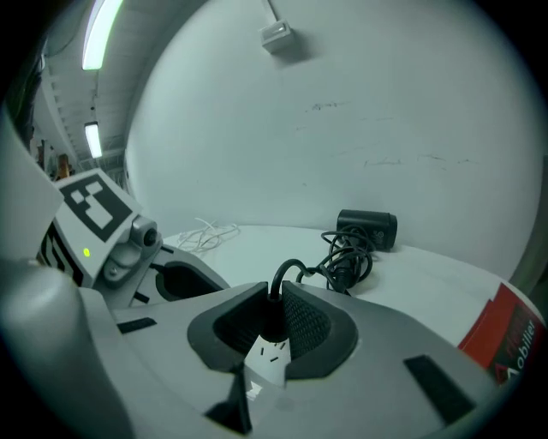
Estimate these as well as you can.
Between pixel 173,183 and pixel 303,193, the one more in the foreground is pixel 303,193.
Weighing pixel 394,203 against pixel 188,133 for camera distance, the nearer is pixel 394,203.
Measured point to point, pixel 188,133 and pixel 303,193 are 594 millimetres apart.
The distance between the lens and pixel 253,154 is 373 millimetres.
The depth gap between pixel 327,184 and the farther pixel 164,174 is 401 millimetres.
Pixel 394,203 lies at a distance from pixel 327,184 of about 175 millimetres.
